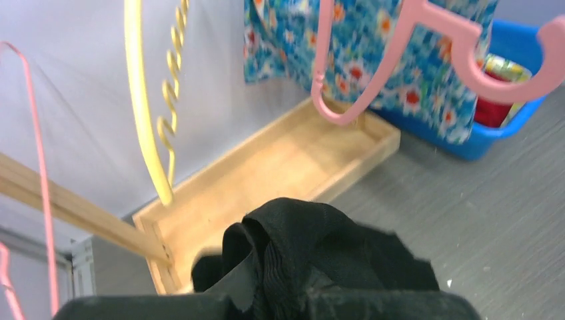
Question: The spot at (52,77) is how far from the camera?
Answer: 49.5cm.

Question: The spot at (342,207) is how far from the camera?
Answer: 56.0cm.

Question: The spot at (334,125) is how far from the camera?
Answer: 66.3cm.

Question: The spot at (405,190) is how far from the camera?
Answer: 54.9cm.

